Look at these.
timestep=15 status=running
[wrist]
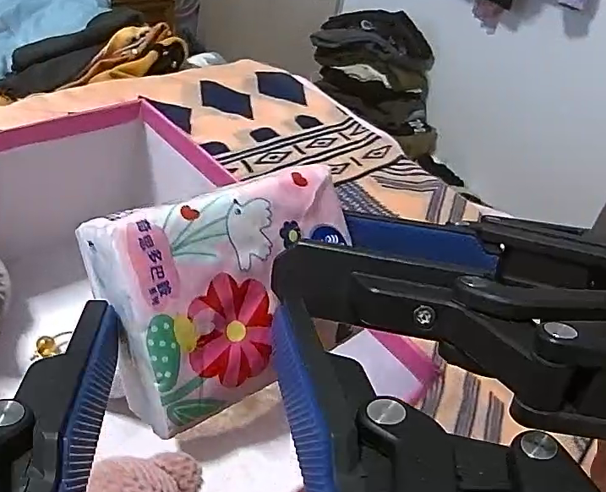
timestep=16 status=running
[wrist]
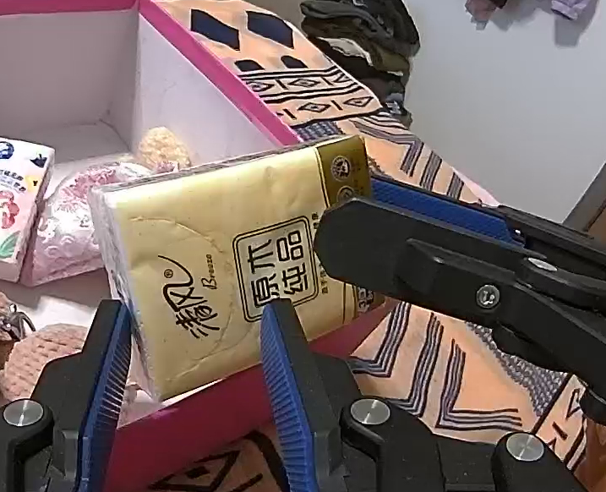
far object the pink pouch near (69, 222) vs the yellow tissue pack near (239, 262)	the pink pouch
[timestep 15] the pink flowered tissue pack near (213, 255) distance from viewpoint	12 cm
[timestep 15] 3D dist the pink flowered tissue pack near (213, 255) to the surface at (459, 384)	27 cm
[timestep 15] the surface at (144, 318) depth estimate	11 cm
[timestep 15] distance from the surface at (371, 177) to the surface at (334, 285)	40 cm
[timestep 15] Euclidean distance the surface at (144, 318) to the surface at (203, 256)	2 cm
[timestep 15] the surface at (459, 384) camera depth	34 cm
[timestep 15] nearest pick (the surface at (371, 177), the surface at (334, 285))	the surface at (334, 285)
